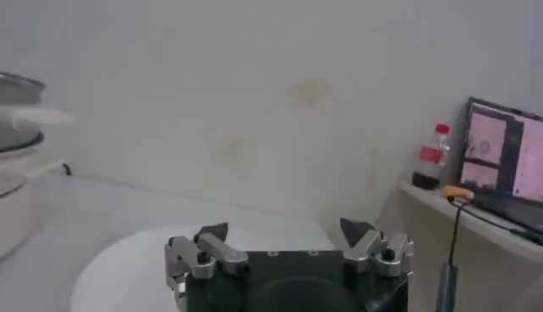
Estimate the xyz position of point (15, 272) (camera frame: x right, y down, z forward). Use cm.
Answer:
(-31.4, 14.2, 34.3)

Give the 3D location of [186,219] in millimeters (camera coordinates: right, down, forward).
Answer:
(-173, 130, 572)

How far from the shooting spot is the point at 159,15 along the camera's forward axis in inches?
23.20

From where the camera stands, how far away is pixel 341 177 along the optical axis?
2.321 ft

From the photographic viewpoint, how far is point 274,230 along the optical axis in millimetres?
624

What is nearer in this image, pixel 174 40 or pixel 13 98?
pixel 13 98

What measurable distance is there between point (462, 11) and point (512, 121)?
0.302 metres

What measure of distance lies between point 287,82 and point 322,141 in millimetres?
162

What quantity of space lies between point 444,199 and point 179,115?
0.611 meters

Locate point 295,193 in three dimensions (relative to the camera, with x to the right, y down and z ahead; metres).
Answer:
(0.060, 0.094, 0.706)

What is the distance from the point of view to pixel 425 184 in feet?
2.186

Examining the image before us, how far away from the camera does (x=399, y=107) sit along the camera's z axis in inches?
26.72

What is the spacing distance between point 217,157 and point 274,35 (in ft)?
0.994

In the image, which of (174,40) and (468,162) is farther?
(468,162)

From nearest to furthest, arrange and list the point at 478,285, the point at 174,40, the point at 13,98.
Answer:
1. the point at 13,98
2. the point at 174,40
3. the point at 478,285

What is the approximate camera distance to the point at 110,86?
2.010 ft

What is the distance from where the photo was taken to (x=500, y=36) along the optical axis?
66.5 centimetres

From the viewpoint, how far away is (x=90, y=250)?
1.359 ft

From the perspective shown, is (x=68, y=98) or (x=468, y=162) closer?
(x=68, y=98)

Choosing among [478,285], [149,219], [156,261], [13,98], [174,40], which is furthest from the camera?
[478,285]

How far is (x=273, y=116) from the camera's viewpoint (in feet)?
2.153

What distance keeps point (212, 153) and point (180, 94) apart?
14.9 centimetres

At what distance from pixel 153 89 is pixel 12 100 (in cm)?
31.6
